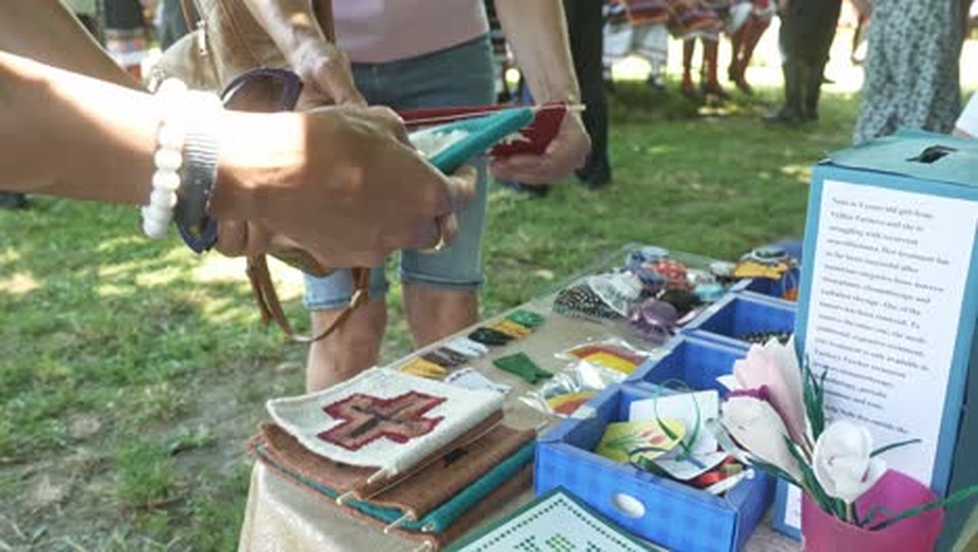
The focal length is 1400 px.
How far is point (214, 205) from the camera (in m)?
0.649
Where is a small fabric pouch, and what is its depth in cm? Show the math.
Position in the image: (469, 136)
Opposite edges: (423, 151), (531, 116)
Apparent size = sqrt((531 - 423)^2 + (151 - 116)^2) = 114 px
Real size ≈ 6.6 cm
Distance from the camera = focal length * real size / apparent size = 1400 * 6.6 / 114 = 81.1 cm
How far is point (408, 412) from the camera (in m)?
0.779
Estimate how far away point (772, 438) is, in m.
0.648
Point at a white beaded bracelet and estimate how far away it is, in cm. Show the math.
Position in the image: (166, 162)
Opposite edges: (155, 237), (176, 80)
Apparent size = sqrt((176 - 155)^2 + (237 - 80)^2) = 158 px
Real size ≈ 7.2 cm
Distance from the camera = focal length * real size / apparent size = 1400 * 7.2 / 158 = 63.8 cm
